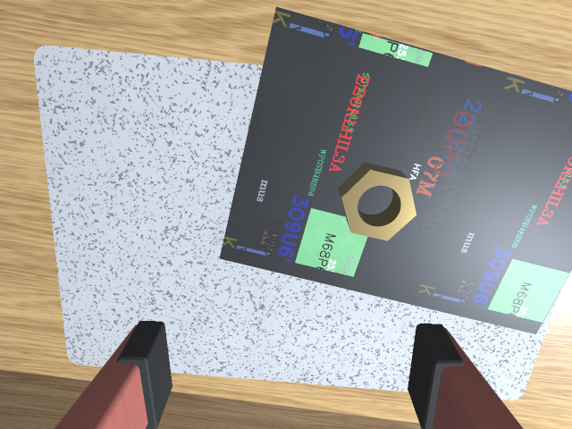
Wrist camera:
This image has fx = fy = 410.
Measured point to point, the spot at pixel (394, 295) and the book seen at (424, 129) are 11.0 centimeters apart.
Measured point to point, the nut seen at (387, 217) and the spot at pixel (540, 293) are 12.3 centimeters apart.
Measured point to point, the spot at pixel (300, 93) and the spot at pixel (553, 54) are 15.0 centimeters apart.
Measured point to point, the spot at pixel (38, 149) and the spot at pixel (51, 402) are 157.6 centimeters apart.
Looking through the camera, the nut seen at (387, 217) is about 24.4 centimeters away.
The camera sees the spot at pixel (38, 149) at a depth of 26.3 centimeters.
